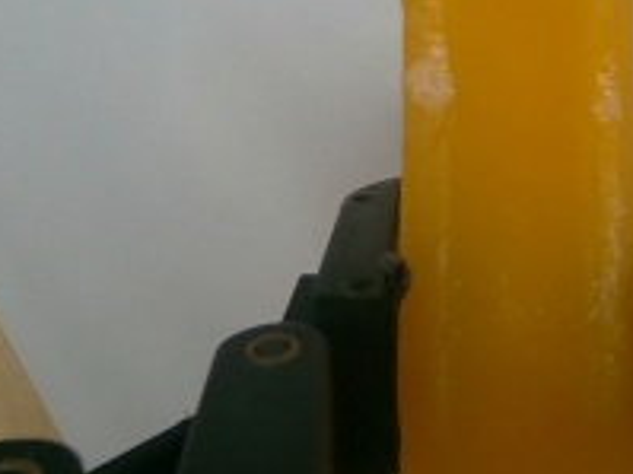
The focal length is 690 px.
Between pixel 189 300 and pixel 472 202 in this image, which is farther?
pixel 189 300

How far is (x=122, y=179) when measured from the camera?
202mm

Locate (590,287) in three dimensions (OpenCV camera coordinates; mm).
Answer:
(32, 6, 77)

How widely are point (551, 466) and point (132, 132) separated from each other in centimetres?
15.8

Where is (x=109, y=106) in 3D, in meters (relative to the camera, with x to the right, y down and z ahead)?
(-0.057, -0.037, 0.207)

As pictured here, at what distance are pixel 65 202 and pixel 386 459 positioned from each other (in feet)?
0.492

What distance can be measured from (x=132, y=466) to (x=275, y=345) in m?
0.017

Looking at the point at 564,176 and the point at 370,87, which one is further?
the point at 370,87

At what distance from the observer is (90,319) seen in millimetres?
198

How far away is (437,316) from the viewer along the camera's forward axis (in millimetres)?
81

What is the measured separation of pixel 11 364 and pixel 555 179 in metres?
0.168

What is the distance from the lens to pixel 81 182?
0.205 meters

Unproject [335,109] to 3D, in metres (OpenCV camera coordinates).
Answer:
(0.006, -0.035, 0.192)

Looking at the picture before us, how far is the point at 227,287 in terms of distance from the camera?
0.626 ft

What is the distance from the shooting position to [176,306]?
0.193 meters

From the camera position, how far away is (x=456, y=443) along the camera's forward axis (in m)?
0.080

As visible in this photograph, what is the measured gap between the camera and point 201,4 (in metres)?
0.206

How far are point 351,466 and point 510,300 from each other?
0.026 metres

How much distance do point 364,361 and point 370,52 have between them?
132mm

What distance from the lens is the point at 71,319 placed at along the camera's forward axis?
200mm
